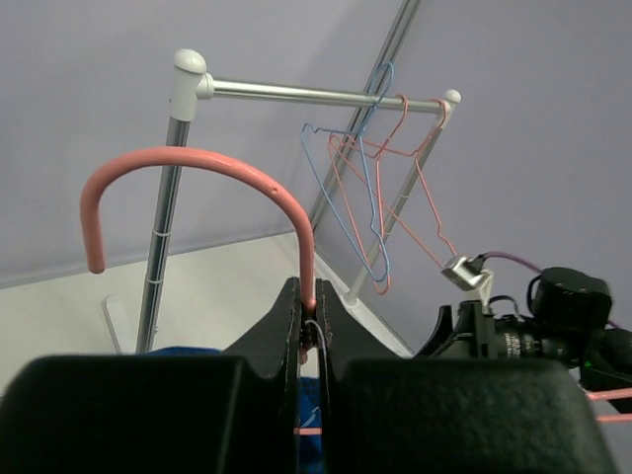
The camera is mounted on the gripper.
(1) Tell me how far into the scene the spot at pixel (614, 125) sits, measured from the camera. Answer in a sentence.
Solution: From where the picture was taken, the spot at pixel (614, 125) is about 63.7 cm away.
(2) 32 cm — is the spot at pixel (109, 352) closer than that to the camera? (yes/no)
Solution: No
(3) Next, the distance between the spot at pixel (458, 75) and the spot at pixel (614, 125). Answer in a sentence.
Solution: Measured point to point, the spot at pixel (458, 75) and the spot at pixel (614, 125) are 31.3 cm apart.
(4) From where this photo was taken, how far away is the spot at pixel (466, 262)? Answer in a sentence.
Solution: In camera coordinates, the spot at pixel (466, 262) has a depth of 46.5 cm.
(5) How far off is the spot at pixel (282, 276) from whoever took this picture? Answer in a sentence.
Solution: Along the camera's viewing axis, the spot at pixel (282, 276) is 98.4 cm out.
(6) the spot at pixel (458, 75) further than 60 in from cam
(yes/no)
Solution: No
